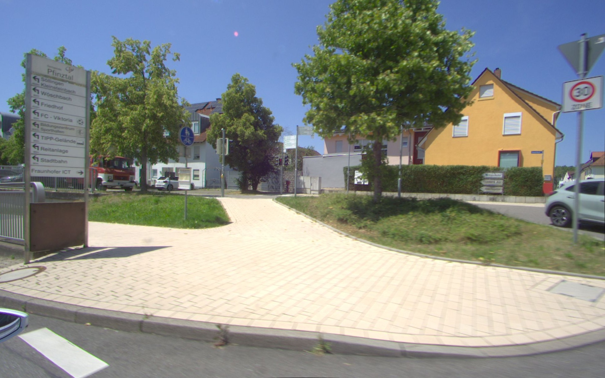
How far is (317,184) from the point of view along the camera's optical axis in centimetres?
2603

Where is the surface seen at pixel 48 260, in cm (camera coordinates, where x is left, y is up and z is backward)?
(474, -119, -577)

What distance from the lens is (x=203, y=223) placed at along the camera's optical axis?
9669mm

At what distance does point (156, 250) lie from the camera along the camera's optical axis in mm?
6366

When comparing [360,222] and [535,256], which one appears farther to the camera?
[360,222]

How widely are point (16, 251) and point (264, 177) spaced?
898 inches

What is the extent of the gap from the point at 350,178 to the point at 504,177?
10.3 meters

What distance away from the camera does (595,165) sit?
7507cm

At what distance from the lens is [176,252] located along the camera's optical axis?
6.28 metres

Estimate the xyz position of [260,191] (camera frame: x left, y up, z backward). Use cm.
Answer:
(375, 23, -2743)

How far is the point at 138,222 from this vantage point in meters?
10.5

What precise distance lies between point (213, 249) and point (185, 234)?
217cm

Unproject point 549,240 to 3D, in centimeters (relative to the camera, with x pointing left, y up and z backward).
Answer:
(-529, -94, -664)

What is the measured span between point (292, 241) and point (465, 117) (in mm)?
6831

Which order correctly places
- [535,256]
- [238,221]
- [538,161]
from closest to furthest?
[535,256] → [238,221] → [538,161]

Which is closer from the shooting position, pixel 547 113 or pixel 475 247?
pixel 475 247

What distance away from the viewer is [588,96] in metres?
5.91

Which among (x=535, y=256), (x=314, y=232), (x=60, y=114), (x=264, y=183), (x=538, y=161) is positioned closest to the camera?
(x=535, y=256)

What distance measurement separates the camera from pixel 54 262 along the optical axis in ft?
18.6

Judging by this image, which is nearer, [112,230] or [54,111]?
[54,111]

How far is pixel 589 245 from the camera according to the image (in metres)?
6.12

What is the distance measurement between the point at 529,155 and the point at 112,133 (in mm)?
27280

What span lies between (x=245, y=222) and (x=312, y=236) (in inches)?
119
